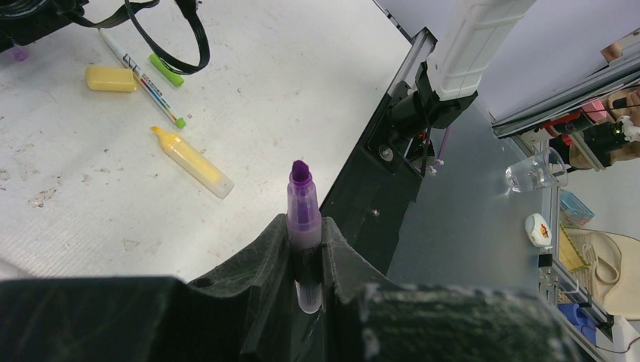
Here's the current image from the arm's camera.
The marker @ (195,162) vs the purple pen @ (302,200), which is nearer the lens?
The purple pen.
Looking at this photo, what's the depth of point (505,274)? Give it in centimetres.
63.2 cm.
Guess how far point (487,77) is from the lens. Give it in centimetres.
74.5 cm.
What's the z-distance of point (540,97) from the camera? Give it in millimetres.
724 mm.
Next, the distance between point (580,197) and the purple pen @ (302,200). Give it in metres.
3.200 m.
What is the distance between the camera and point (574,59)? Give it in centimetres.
64.8 cm.
